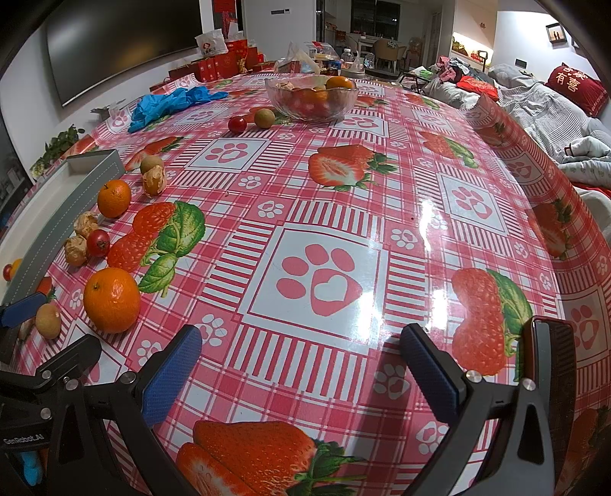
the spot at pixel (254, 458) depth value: 7.6 cm
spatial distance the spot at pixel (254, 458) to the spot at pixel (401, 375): 8.1 cm
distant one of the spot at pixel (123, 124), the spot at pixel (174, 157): The spot at pixel (123, 124)
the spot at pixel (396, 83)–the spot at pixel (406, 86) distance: 168.7 cm
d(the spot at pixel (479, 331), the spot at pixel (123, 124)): 64.6 cm
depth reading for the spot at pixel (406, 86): 160.3 cm
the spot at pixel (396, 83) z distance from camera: 54.3 cm
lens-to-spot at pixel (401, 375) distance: 9.9 cm
